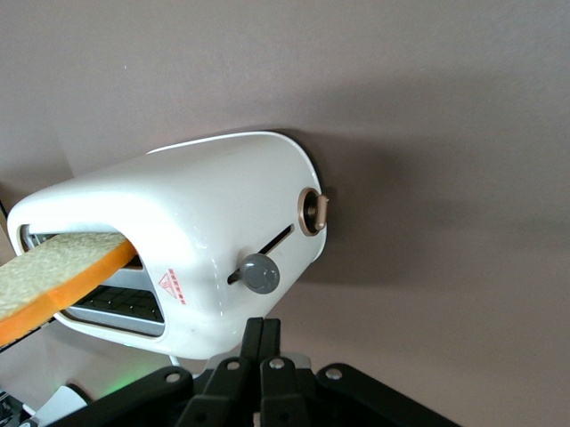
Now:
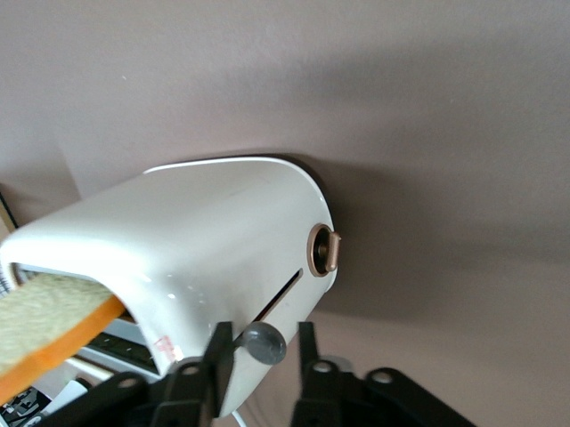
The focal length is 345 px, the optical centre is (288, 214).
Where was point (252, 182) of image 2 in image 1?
[247, 148]
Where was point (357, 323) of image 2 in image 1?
[347, 292]
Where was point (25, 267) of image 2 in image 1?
[32, 231]
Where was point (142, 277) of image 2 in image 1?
[150, 213]
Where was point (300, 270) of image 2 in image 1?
[291, 226]
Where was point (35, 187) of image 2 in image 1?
[32, 182]
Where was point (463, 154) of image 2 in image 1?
[436, 118]
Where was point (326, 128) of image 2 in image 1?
[313, 103]
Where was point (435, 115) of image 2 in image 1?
[409, 84]
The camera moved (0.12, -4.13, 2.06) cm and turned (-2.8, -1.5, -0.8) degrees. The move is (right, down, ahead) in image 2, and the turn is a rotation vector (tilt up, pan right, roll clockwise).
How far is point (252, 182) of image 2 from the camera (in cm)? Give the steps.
In image 1: (247, 148)
Lens distortion: small
Without the rotation = (247, 148) rotated by (2.8, 1.5, 0.8) degrees = (257, 130)
Parallax in y = 130 − 182 = -52 px
Pixels from centre = 130 − 214 = -84 px
Depth = (focal length × move down − pixels from centre × move ahead) / parallax = (345 × (-4.13) − (-84) × 2.06) / (-52) = (-1424.85 − (-173.04)) / (-52) = -1251.81 / (-52) = 24.1 cm
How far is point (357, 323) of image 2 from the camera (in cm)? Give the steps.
In image 1: (347, 292)
Lens distortion: small
Without the rotation = (347, 292) rotated by (2.8, 1.5, 0.8) degrees = (355, 276)
Parallax in y = 276 − 323 = -47 px
Pixels from centre = 276 − 214 = 62 px
Depth = (focal length × move down − pixels from centre × move ahead) / parallax = (345 × (-4.13) − 62 × 2.06) / (-47) = (-1424.85 − 127.72) / (-47) = -1552.57 / (-47) = 33.0 cm
